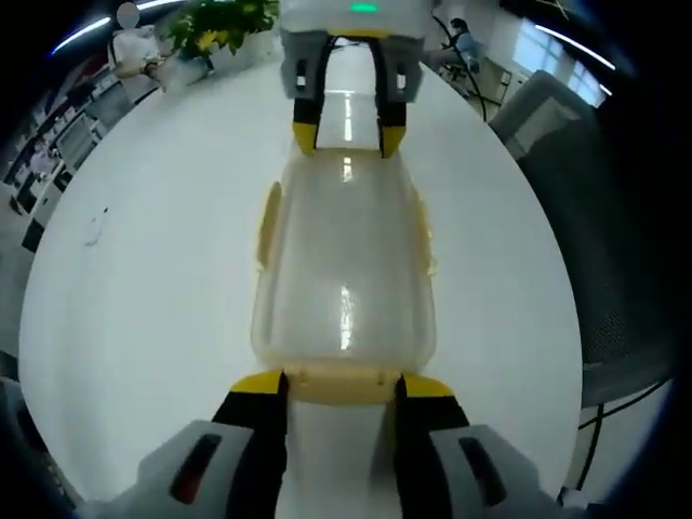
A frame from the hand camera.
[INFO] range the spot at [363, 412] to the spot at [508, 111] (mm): 452
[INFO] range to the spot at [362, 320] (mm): 127
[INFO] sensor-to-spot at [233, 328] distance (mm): 134
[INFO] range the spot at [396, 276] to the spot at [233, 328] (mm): 110
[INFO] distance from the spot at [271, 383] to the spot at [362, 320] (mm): 61
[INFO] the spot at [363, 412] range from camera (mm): 113
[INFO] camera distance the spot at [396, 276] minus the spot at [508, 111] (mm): -96
